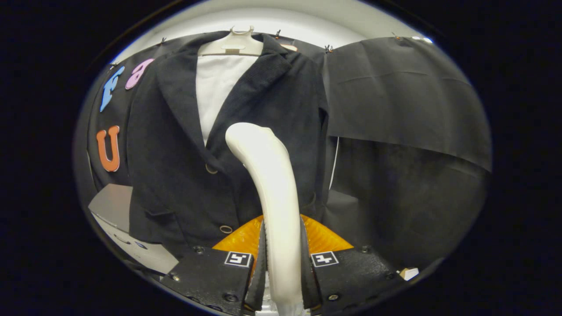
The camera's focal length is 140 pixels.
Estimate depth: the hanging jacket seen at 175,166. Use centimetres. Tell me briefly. About 16.1 cm.
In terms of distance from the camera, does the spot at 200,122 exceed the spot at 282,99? nope
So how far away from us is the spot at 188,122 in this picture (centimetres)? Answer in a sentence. The spot at 188,122 sits about 14.8 cm away.
